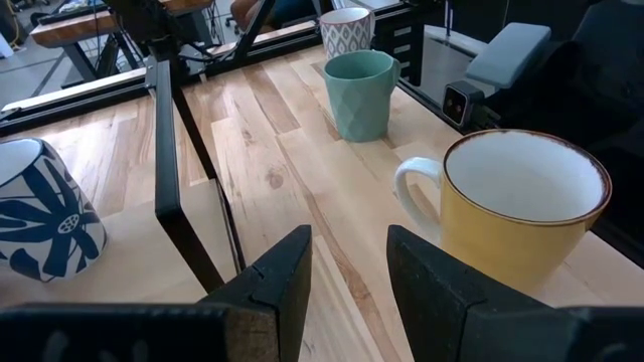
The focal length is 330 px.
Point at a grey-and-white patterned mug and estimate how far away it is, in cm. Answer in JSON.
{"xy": [347, 24], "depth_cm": 51.5}
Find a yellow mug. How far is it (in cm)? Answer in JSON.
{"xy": [526, 187], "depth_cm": 23.2}
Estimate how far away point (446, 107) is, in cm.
44.3
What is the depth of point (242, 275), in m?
0.071
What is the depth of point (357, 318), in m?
0.272
